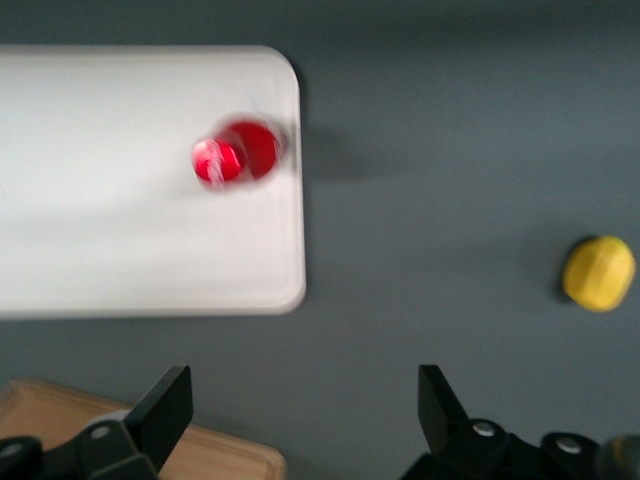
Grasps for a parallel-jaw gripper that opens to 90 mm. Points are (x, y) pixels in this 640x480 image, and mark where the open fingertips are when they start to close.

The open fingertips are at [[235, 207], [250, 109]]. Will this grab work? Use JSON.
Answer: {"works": true}

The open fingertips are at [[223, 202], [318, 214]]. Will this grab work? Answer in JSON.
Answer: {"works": false, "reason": "misses"}

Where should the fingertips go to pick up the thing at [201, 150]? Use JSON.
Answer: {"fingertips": [[230, 207], [241, 106]]}

